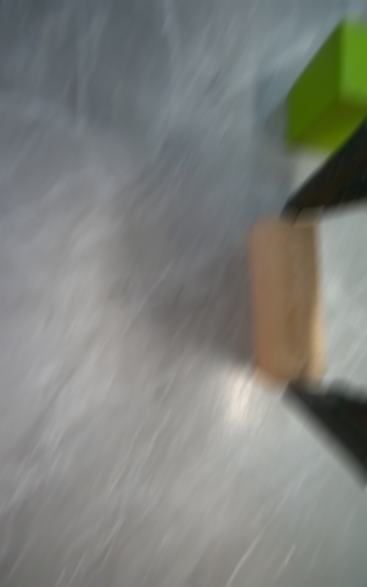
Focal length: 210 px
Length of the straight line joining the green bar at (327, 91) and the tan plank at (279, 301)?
9.0 cm
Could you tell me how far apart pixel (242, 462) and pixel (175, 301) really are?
8.7 cm
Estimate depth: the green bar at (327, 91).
8.7 cm
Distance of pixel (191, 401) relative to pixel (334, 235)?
11.4 cm
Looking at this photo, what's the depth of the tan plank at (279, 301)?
9.1 cm
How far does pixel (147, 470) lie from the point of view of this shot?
9.4 cm
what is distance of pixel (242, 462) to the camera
10.3 cm
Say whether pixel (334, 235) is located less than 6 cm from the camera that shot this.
no
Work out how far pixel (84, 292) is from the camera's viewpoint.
9.0 cm
